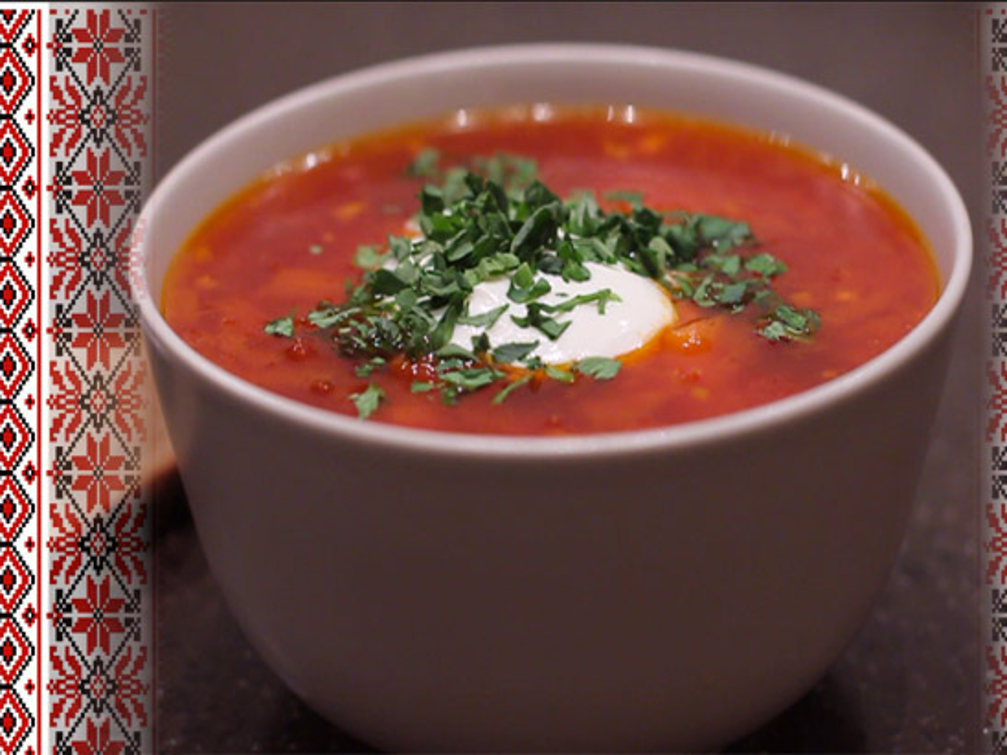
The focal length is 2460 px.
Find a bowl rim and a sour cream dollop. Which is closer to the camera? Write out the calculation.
Bowl rim: pixel (594, 439), depth ~ 36.0 cm
Sour cream dollop: pixel (581, 318), depth ~ 40.9 cm
Compare the depths: 36.0 < 40.9
Closer to the camera: bowl rim
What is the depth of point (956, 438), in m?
0.510
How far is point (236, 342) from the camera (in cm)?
41.4
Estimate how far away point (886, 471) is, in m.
0.390
